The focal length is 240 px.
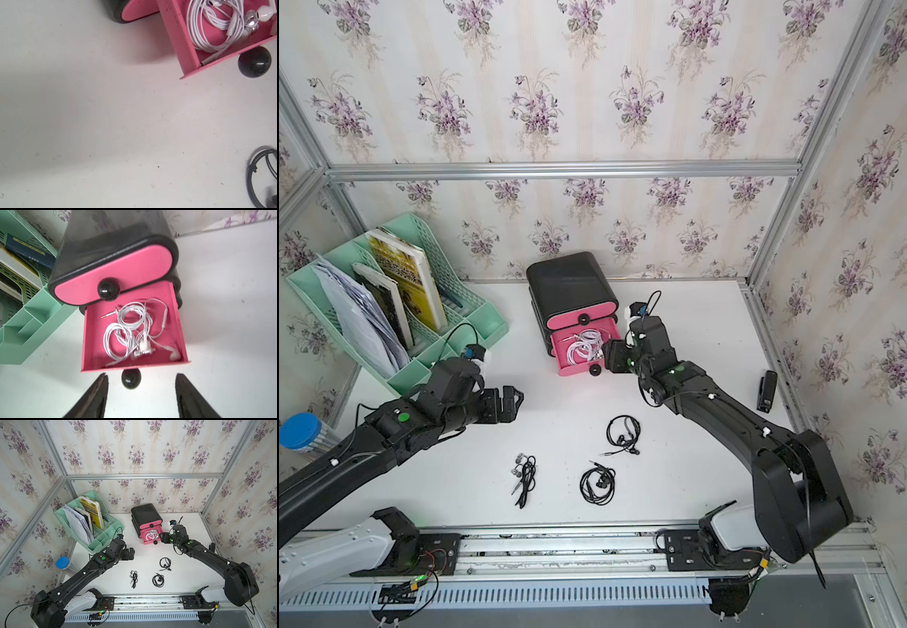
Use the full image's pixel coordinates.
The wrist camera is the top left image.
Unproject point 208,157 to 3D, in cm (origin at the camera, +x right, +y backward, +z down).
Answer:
(8.6, -30.1, 6.3)

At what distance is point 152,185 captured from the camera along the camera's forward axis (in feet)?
0.86

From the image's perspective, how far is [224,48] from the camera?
0.835 ft

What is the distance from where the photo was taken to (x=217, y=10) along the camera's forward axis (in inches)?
10.66

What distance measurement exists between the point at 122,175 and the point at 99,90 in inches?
3.67

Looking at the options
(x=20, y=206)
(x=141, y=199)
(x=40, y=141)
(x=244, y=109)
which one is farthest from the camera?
(x=244, y=109)

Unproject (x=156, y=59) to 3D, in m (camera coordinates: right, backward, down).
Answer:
(0.021, -0.312, -0.052)

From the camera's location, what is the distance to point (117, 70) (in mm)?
286

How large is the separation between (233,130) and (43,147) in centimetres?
24.3

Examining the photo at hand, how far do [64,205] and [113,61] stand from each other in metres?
0.16

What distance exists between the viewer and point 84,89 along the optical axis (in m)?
0.26

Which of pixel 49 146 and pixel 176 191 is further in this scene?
pixel 176 191

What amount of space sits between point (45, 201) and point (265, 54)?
257 mm

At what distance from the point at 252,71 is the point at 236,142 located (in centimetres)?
10.6

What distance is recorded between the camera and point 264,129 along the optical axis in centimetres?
35.1

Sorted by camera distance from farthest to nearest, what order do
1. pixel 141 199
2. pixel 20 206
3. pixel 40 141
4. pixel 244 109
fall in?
pixel 244 109, pixel 141 199, pixel 40 141, pixel 20 206

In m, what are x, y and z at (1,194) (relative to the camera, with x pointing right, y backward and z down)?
(-0.127, -0.203, 0.078)

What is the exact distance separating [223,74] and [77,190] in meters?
0.25

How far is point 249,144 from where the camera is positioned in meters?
0.33

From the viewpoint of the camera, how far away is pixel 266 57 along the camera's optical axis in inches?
9.95

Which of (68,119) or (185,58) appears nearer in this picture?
(185,58)

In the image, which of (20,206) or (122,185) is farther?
(122,185)

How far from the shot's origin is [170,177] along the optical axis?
0.27m
